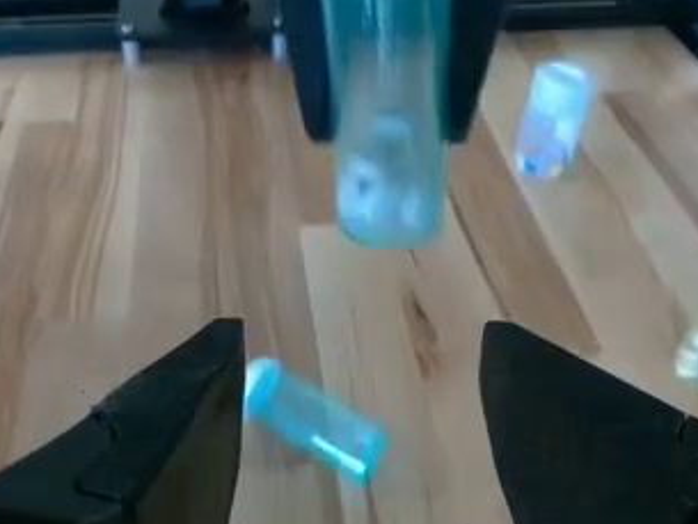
Give the depth of the blue bottle located at [383, 69] relative to the camera. Report lengths in m.
Answer:
0.142 m
Estimate the distance between the camera and the spot at pixel [17, 154]. Report lengths in m.
Answer:
0.437 m
When you look at this photo, can you tell me which of the two, the spot at pixel [543, 49] or the spot at pixel [575, 250], is positioned farther away from the camera that took it?
Answer:
the spot at pixel [543, 49]
So how far away from us is the spot at pixel [186, 380] in this picture (m)?
Answer:
0.082 m
Tell me if the spot at pixel [280, 488] is farther away than the spot at pixel [239, 113].
Answer:
no
Need depth of the spot at pixel [143, 433] from the camera. Report lengths in m.
Answer:
0.069 m
